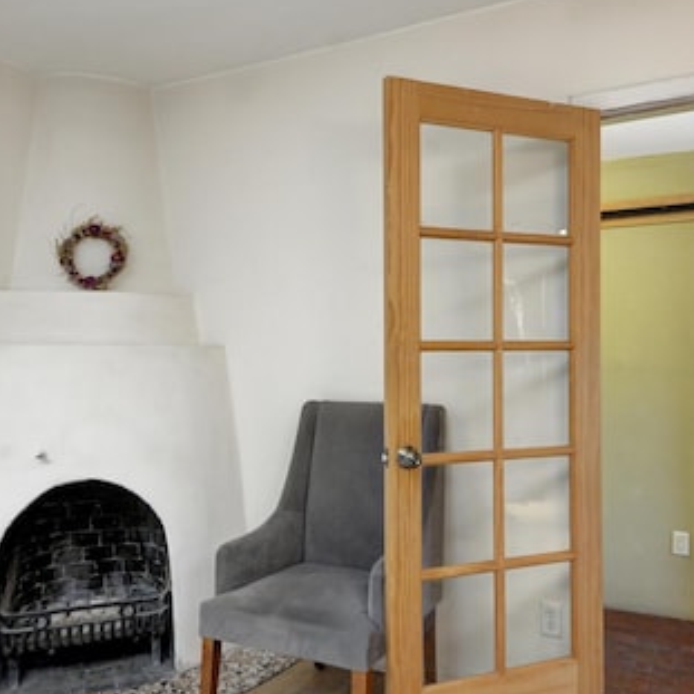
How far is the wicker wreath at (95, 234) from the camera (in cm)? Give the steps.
Opposite edges: (56, 254), (128, 254)
Real size: about 30.2 cm
Size in the image = 128 - 56 = 72 px
Focal length: about 670 px
Depth = focal length * real size / size in the image = 670 * 30.2 / 72 = 281.0 cm
